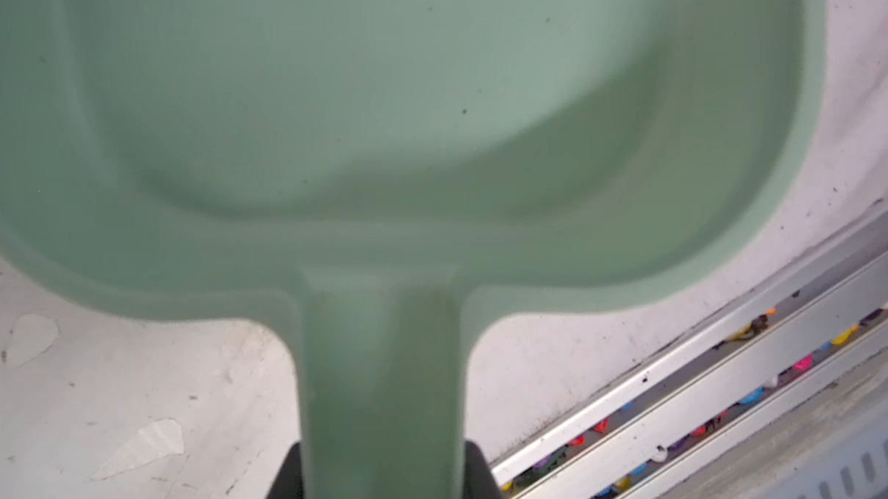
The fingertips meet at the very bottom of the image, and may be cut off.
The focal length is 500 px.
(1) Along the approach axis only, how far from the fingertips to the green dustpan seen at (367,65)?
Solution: approx. 40 millimeters
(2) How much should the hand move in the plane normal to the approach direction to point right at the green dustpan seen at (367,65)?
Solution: 3 millimeters left, 64 millimeters up
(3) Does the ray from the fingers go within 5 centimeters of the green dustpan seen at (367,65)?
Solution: no
